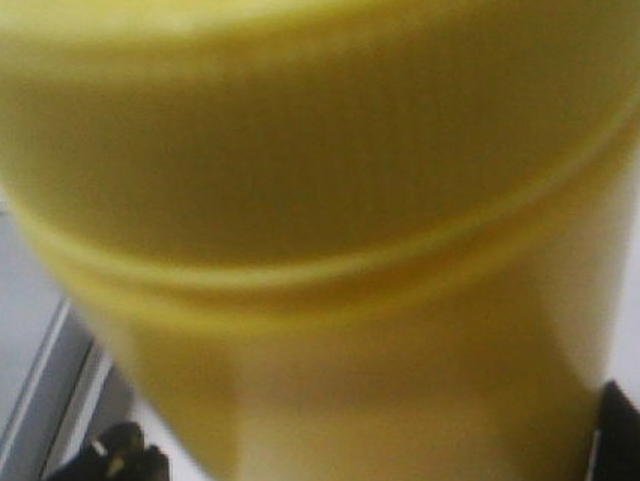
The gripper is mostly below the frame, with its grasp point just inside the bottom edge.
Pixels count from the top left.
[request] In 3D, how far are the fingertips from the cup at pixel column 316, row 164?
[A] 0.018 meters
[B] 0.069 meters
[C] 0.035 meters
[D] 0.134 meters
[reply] [B]
